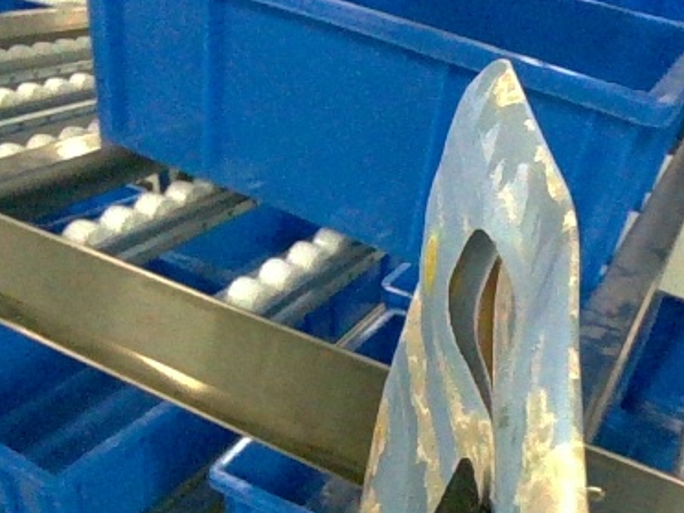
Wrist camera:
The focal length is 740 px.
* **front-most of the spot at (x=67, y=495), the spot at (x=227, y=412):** spot at (x=227, y=412)
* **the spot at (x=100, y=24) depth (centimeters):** 65
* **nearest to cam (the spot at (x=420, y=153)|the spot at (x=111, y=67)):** spot at (x=420, y=153)
